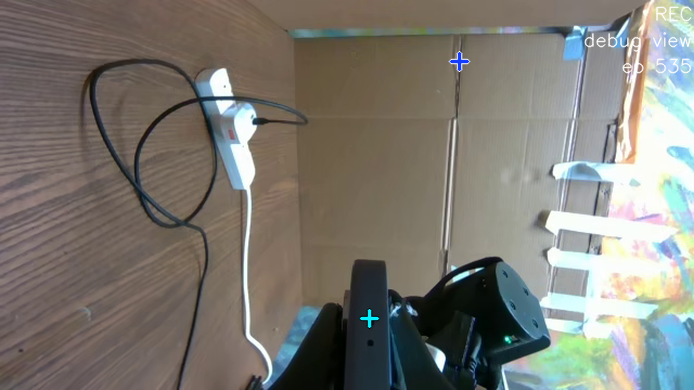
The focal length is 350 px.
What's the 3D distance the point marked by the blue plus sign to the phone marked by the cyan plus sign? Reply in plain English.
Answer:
Roughly 96.8 cm.
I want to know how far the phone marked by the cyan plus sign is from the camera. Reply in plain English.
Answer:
About 8.2 cm.
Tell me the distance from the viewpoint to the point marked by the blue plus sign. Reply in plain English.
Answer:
About 92.2 cm from the camera.
